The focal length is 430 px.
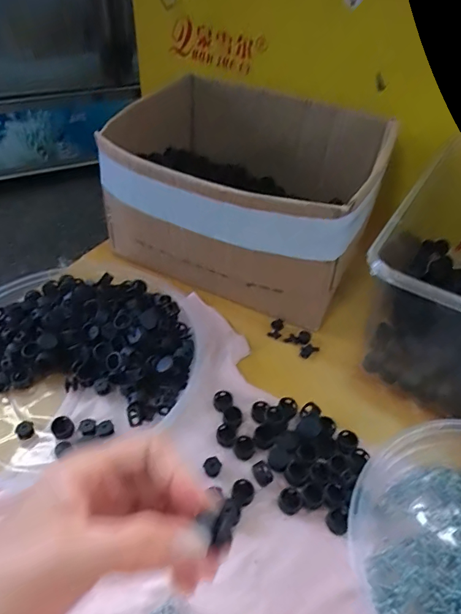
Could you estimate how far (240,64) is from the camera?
1.885ft

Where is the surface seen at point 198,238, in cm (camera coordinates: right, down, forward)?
(-3.1, -6.6, 40.9)

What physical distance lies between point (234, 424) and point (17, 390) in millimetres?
197

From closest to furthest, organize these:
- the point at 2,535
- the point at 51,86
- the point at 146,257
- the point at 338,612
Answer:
the point at 2,535 < the point at 338,612 < the point at 146,257 < the point at 51,86

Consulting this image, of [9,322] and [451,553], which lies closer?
[451,553]

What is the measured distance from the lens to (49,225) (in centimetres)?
154.5

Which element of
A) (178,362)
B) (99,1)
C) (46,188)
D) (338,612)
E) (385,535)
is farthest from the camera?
(46,188)

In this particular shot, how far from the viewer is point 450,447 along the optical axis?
34.2 cm

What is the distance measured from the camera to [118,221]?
467 mm

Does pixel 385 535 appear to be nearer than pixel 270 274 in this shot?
Yes

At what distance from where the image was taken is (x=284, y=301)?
43.1 cm

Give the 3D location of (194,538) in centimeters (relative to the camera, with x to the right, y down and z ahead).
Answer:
(-1.6, 10.0, 18.4)

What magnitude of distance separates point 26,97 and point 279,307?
128.5 cm

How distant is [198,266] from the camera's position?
44.4 cm

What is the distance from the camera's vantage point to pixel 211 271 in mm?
443

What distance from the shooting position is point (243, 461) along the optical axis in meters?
0.342

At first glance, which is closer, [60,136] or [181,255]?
[181,255]

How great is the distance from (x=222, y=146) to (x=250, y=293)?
250 mm

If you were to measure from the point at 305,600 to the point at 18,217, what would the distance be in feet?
5.051

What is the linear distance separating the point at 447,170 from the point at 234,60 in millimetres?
312

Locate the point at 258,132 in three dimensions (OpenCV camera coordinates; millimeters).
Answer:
(36, -227, 554)

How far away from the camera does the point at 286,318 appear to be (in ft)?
1.449

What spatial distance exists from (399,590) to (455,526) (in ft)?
0.217
